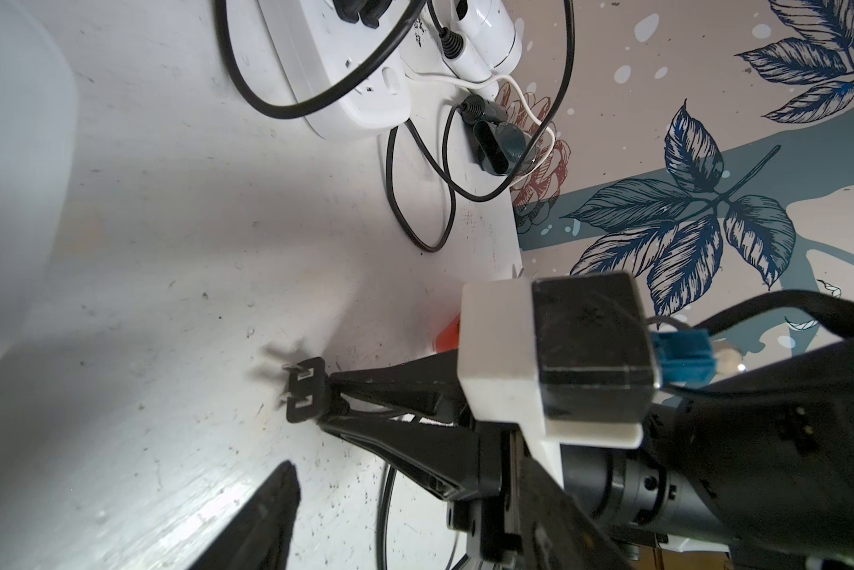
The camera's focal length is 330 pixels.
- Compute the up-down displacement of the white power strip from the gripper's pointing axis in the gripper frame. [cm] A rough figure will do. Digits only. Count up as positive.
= 12
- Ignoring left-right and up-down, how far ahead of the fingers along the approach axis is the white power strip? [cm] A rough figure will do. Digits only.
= 15
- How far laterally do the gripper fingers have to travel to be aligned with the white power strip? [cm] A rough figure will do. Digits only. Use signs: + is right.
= -4
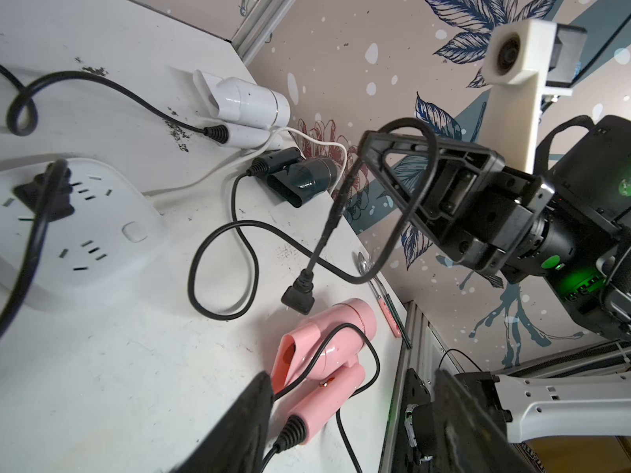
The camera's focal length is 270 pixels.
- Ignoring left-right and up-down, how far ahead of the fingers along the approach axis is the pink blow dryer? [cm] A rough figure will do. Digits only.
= 12
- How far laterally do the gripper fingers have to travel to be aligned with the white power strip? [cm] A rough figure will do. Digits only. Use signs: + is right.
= -19
